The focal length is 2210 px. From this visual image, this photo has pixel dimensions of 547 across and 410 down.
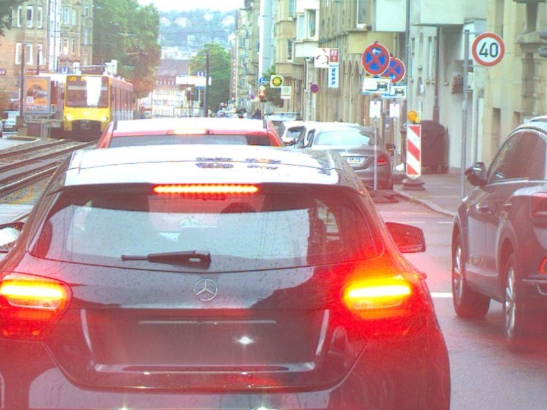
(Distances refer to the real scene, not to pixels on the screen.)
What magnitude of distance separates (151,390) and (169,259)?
45 centimetres

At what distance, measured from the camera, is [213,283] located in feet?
24.8

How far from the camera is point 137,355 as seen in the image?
24.7ft

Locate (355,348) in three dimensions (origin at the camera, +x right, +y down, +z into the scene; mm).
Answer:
(279, 488, 7602)

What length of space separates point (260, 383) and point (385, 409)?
44 cm

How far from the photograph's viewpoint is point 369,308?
762cm

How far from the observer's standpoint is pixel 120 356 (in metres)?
7.59

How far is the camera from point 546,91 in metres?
44.1

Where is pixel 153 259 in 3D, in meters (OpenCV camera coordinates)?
(-0.41, 0.19, 7.61)

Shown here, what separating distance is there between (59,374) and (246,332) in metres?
0.66

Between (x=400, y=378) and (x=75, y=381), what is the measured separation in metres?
1.12

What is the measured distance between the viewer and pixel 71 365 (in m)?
7.51

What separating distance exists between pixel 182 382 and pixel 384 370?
69 cm

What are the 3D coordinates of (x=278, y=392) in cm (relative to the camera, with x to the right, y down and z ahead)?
(2, 64, 762)

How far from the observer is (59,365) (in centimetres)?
759

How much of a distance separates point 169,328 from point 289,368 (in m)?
0.44

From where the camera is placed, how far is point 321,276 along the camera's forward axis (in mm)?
7578

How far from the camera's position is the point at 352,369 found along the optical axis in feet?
24.9
